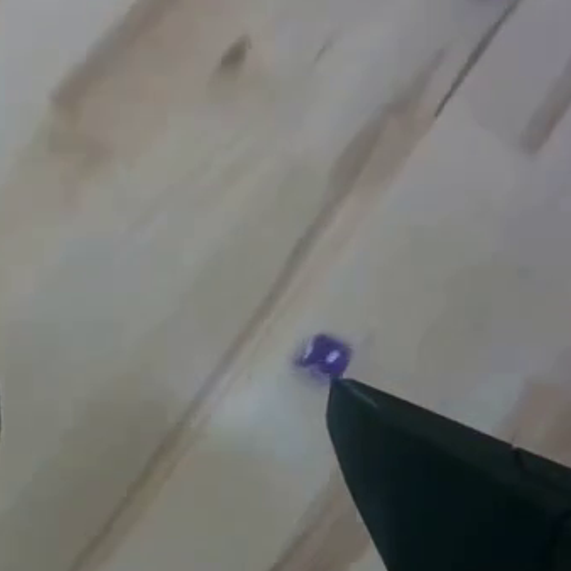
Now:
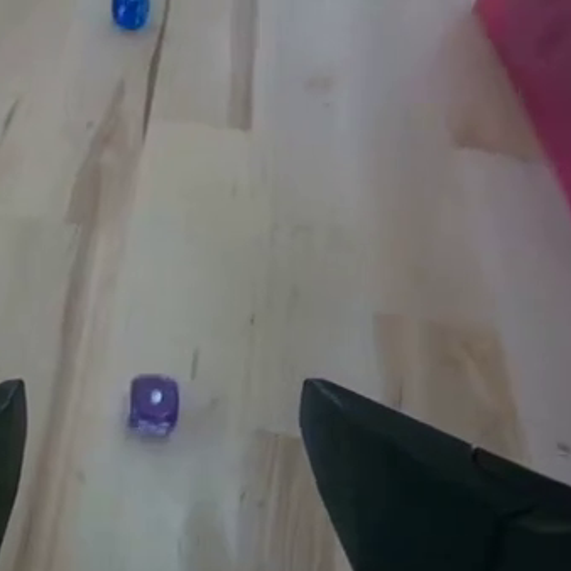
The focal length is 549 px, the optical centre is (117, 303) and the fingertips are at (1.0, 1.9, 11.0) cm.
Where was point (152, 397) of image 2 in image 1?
[329, 356]
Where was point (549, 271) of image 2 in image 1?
out of view
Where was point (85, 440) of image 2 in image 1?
[264, 356]
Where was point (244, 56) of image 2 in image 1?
out of view
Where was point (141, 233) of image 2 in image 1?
[383, 214]
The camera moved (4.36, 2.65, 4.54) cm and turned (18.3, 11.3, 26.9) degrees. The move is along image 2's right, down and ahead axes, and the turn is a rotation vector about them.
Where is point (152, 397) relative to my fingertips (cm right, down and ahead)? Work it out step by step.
In image 1: (329, 356)
Lens distortion: small
Without the rotation = (329, 356) rotated by (-18.3, -11.3, -26.9) degrees = (264, 449)
Parallax in x = 264 − 152 = 112 px
Pixels from centre = 264 − 117 = 147 px
Depth = (focal length × move right − pixels from centre × move ahead) ÷ parallax = (549 × 4.36 − 147 × 4.54) ÷ 112 = (2393.64 − 667.38) ÷ 112 = 1726.26 ÷ 112 = 15.4 cm
Right of the camera = (x − centre x) × depth ÷ focal length = (152 − 117) × 15.4 ÷ 549 = 1.0 cm
Down from the camera = (y − centre y) × depth ÷ focal length = (397 − 303) × 15.4 ÷ 549 = 2.6 cm
Offset = (right, down, depth) − fingertips = (1.0, 2.6, 15.4) − (1.0, 1.9, 11.0) = (0.0, 0.7, 4.4) cm
Between the fingers? no
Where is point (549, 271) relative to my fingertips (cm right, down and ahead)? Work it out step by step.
In image 1: out of view, so can't triangulate
Estimated depth ≈ 20.0 cm
Right of the camera ≈ 16.0 cm
Down from the camera ≈ -1.2 cm
Offset = (right, down, depth) − fingertips = (16.0, -1.2, 20.0) − (1.0, 1.9, 11.0) = (15.0, -3.1, 9.0) cm
Between the fingers? no
